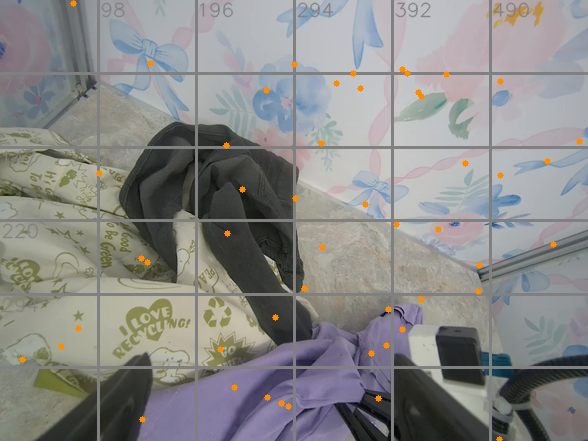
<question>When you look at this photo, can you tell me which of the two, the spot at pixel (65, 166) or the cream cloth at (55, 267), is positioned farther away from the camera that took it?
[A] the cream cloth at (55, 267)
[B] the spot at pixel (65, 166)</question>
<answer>[B]</answer>
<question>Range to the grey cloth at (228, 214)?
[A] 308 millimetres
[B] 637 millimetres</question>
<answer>[A]</answer>
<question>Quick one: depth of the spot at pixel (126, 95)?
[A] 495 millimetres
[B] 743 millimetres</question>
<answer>[A]</answer>
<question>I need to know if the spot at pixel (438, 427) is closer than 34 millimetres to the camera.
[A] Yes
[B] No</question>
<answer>[B]</answer>
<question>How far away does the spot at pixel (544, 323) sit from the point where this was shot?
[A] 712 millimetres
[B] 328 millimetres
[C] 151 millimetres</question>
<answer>[A]</answer>
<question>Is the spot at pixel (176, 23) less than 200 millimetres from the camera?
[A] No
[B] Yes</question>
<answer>[A]</answer>
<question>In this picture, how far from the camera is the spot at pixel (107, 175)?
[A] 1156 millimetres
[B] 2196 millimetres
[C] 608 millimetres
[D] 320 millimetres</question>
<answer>[D]</answer>
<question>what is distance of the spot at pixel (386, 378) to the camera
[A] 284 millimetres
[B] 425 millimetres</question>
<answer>[B]</answer>
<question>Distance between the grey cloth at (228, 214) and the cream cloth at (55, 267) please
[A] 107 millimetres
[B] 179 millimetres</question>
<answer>[B]</answer>
